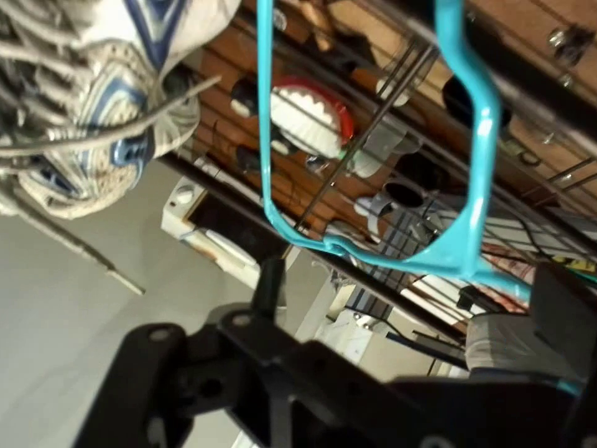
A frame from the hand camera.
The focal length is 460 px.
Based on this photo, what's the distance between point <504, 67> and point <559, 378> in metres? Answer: 0.176m
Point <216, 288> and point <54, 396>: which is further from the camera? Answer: point <216, 288>
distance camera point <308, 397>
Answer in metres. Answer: 0.085m
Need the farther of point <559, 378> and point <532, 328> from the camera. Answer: point <532, 328>
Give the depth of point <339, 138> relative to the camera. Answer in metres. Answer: 0.754m
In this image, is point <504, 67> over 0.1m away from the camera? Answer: yes
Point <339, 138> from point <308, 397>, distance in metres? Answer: 0.695m
